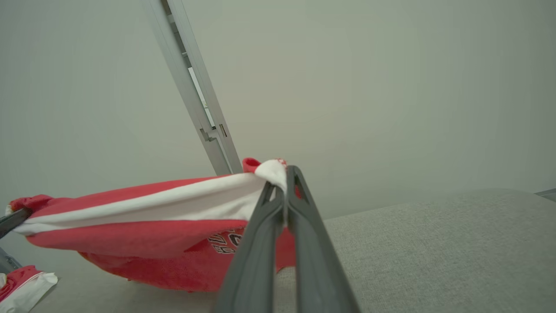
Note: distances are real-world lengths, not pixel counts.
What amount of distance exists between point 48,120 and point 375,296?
827 mm

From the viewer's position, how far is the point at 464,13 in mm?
444

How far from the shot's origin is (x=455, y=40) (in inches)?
18.31

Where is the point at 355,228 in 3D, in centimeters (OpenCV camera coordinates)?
(11.5, 10.9, 32.1)

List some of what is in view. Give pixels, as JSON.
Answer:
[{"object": "dark lettering", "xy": [226, 245]}, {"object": "small red-and-white cloth", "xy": [26, 287]}]

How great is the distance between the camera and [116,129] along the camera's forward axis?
559 millimetres

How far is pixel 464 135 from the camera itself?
0.550 meters

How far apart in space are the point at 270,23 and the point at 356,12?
0.184 meters

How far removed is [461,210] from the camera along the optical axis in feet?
1.005

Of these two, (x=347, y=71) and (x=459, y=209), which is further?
(x=347, y=71)

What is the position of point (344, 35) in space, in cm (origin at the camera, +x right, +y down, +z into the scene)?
(14.4, -26.3, 46.8)

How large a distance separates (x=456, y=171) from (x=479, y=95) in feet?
0.685

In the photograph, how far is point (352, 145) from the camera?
0.568 m

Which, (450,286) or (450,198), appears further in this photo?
(450,198)

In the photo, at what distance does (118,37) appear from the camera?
469 millimetres

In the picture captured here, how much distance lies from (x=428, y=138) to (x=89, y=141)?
911 mm

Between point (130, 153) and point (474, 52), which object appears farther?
point (130, 153)

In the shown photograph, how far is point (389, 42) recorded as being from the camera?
47.1cm
